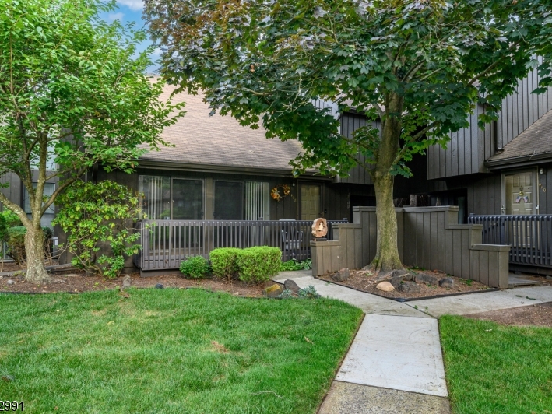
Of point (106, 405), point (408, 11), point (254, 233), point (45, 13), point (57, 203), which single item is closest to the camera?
point (106, 405)

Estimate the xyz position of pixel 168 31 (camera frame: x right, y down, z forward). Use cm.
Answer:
(-209, -342, 739)

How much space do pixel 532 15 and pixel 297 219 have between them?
7.06m

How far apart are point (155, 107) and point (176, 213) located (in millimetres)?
2481

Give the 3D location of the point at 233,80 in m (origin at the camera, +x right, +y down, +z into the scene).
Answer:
(-0.62, -1.86, 5.56)

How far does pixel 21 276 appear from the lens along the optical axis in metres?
6.75

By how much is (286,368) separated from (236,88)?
3.88m

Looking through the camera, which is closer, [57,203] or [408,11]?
[408,11]

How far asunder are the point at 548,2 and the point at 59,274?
9.17 m

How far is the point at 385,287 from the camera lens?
611 centimetres

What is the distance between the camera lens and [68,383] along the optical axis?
9.16ft

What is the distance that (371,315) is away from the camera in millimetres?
4736

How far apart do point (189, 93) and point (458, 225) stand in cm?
562

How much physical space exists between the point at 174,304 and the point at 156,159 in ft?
13.8

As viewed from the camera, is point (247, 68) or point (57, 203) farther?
point (57, 203)

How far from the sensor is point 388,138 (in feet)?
23.5

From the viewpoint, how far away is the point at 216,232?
27.9ft

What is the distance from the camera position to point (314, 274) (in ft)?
24.4

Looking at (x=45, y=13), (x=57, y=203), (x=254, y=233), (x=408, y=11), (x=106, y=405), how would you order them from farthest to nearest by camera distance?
(x=254, y=233), (x=57, y=203), (x=45, y=13), (x=408, y=11), (x=106, y=405)

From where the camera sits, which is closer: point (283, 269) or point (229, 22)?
point (229, 22)

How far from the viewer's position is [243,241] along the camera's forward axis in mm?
8307

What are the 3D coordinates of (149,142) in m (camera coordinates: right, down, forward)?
(-2.37, -1.22, 7.14)

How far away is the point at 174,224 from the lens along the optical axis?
7.57 m
